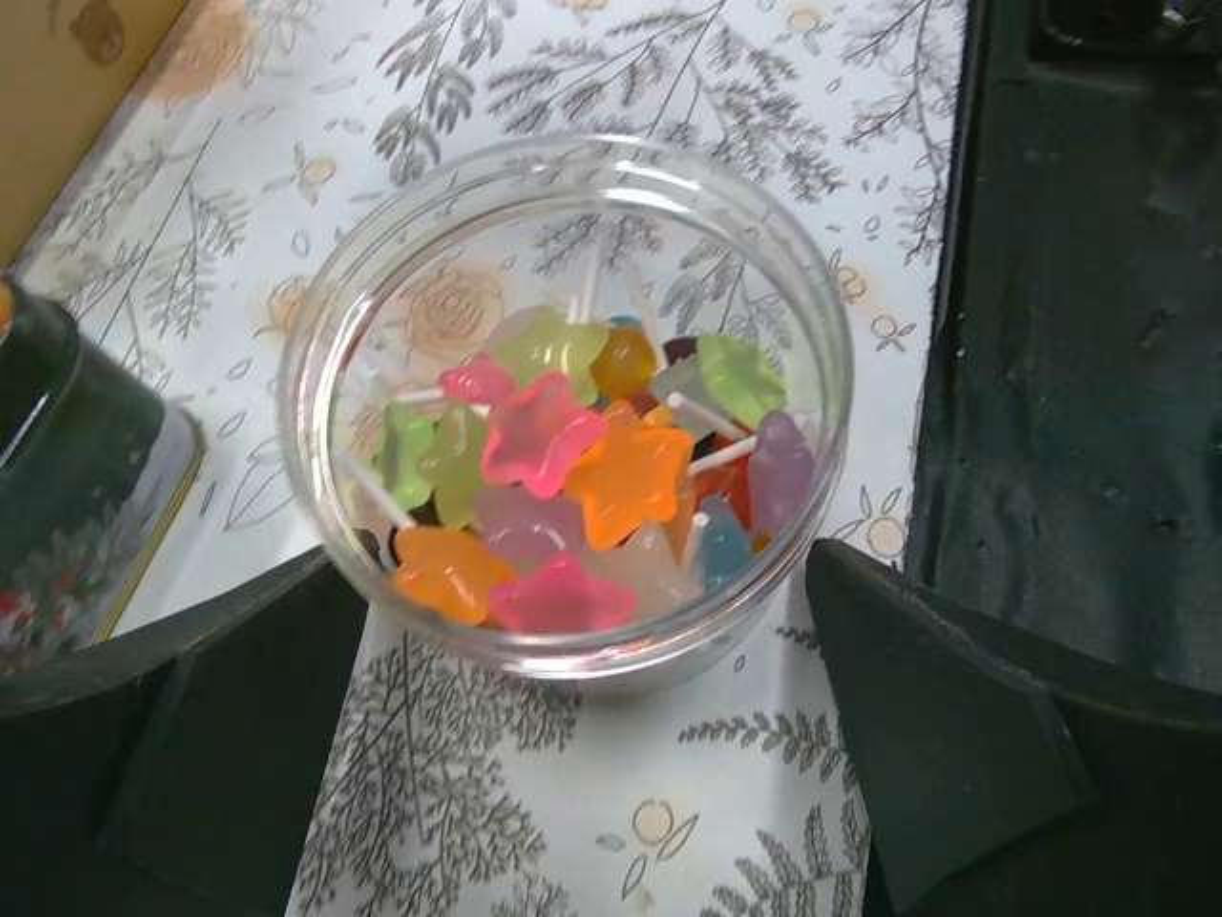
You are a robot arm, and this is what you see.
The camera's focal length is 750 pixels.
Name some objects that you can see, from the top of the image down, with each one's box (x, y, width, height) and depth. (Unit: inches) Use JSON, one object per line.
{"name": "dark green tin", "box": [0, 279, 202, 395], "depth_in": 5.7}
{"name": "star-shaped candy lollipop", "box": [483, 304, 75, 49], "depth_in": 5.6}
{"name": "star-shaped candy lollipop", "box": [493, 309, 116, 96], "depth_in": 5.4}
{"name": "star-shaped candy lollipop", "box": [697, 334, 90, 96], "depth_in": 5.3}
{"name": "star-shaped candy lollipop", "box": [439, 352, 77, 53], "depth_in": 5.3}
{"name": "star-shaped candy lollipop", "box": [649, 359, 65, 80], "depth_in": 5.4}
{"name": "star-shaped candy lollipop", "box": [481, 373, 126, 126], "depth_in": 4.9}
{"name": "star-shaped candy lollipop", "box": [374, 401, 59, 109], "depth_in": 5.0}
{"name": "star-shaped candy lollipop", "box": [563, 403, 130, 147], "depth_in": 4.7}
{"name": "star-shaped candy lollipop", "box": [418, 405, 71, 124], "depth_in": 4.9}
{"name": "star-shaped candy lollipop", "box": [748, 411, 67, 126], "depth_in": 4.9}
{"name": "star-shaped candy lollipop", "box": [663, 476, 36, 82], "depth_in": 4.7}
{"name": "star-shaped candy lollipop", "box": [475, 487, 109, 86], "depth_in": 4.6}
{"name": "star-shaped candy lollipop", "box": [699, 495, 53, 97], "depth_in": 4.6}
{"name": "star-shaped candy lollipop", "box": [584, 523, 119, 96], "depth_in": 4.5}
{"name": "star-shaped candy lollipop", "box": [393, 525, 123, 100], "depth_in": 4.6}
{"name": "star-shaped candy lollipop", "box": [489, 552, 147, 82], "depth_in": 4.4}

